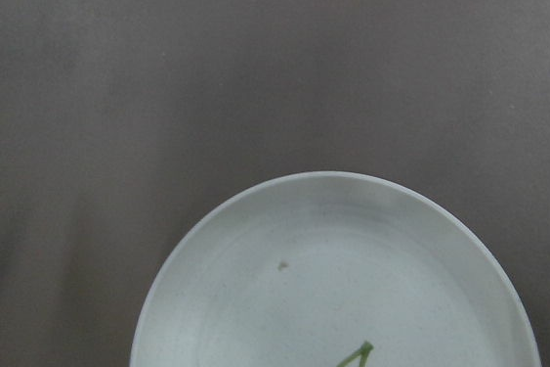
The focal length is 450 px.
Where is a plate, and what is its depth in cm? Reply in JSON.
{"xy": [316, 263], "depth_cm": 25.3}
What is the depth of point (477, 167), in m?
0.253
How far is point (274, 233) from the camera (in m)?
0.257
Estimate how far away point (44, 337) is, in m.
0.275
